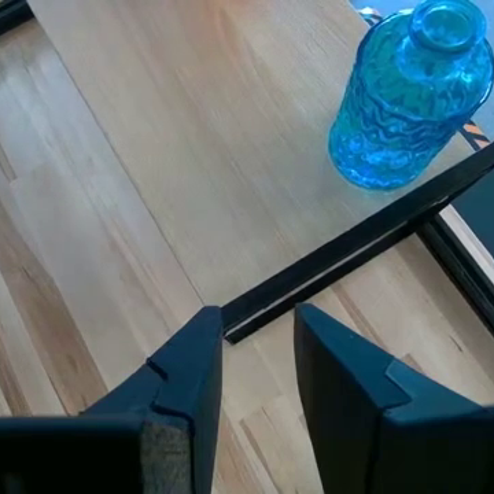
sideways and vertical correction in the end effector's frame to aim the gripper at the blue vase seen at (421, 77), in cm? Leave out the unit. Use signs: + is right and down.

[8, -6]

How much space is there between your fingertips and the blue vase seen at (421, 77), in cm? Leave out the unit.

15

